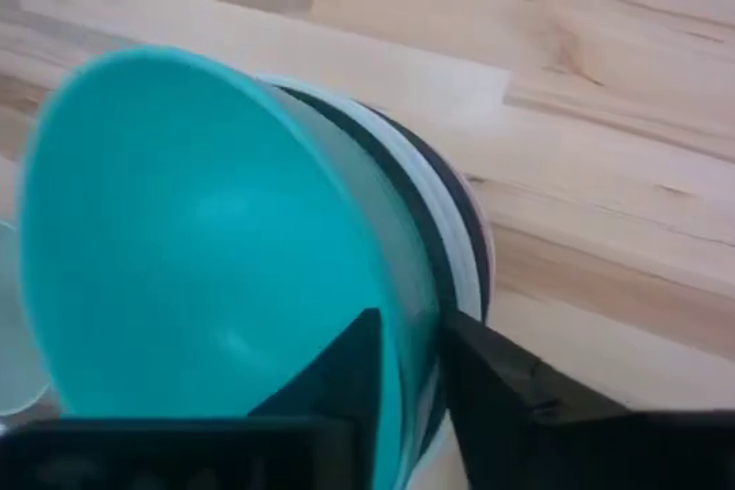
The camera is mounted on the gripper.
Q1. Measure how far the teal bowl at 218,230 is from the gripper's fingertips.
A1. 91 mm

